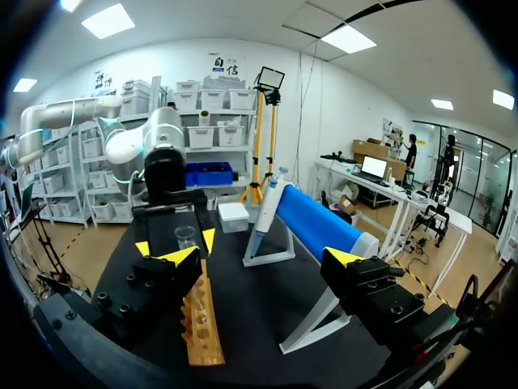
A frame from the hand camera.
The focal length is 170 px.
Find the true width of the white box at pixel (235, 215). Use meters.
Answer: ~0.107 meters.
